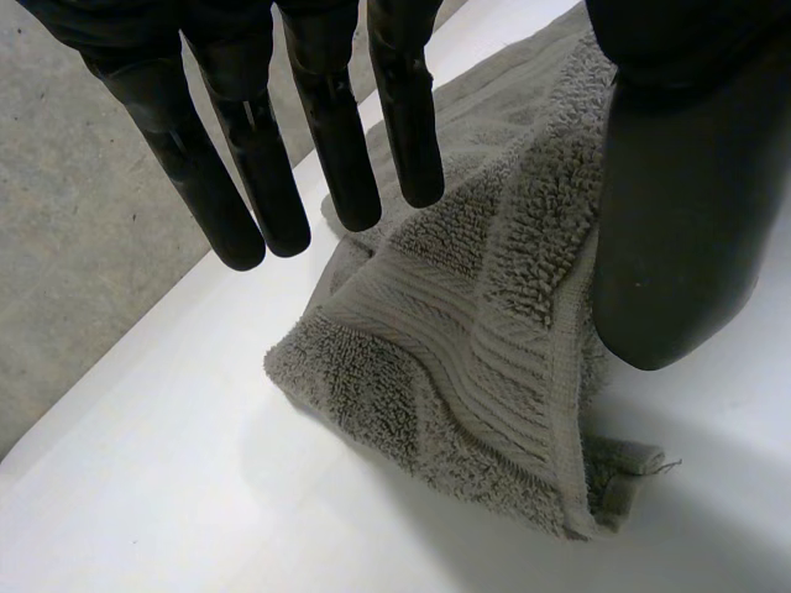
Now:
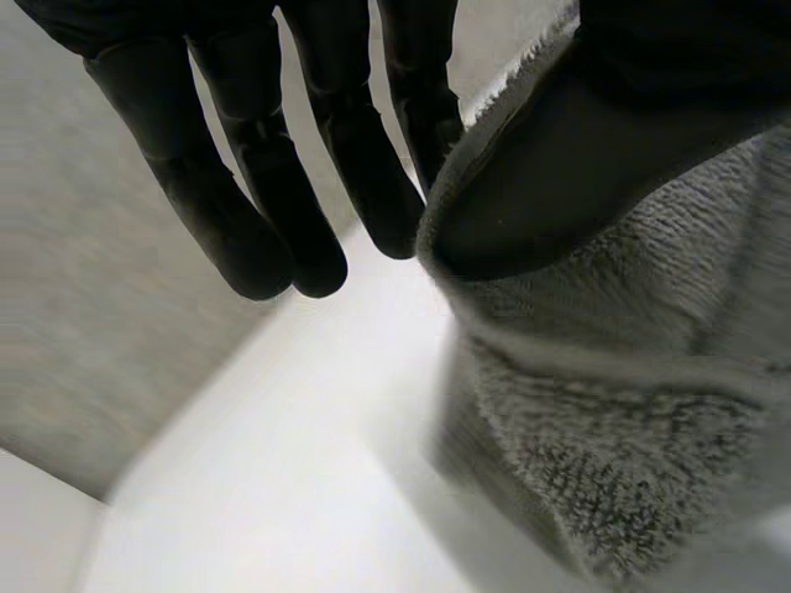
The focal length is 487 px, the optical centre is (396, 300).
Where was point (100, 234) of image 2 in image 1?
out of view
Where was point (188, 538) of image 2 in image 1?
[77, 486]
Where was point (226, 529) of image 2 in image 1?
[113, 474]
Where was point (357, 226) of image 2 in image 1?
hidden
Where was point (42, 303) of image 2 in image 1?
out of view
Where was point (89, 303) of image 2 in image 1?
out of view
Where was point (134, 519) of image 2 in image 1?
[26, 479]
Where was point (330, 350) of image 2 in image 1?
[220, 312]
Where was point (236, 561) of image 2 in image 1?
[118, 498]
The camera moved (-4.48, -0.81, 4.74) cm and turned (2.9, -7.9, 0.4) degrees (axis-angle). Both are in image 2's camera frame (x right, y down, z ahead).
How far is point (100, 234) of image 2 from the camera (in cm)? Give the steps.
Same point in image 1: out of view, so can't triangulate
Estimated depth: about 58.1 cm
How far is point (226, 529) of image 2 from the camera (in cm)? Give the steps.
Same point in image 1: (113, 474)
Lens distortion: small
Corrected for the turn = (113, 474) rotated by (-2.9, 7.9, -0.4) degrees = (194, 491)
Parallax in y = 491 - 529 = -38 px
Pixels from centre = 491 - 300 = 191 px
Depth = (focal length * move down - pixels from centre * move ahead) / parallax = (487 * (-0.81) - 191 * 4.74) / (-38) = (-394.47 - 905.34) / (-38) = -1299.81 / (-38) = 34.2 cm
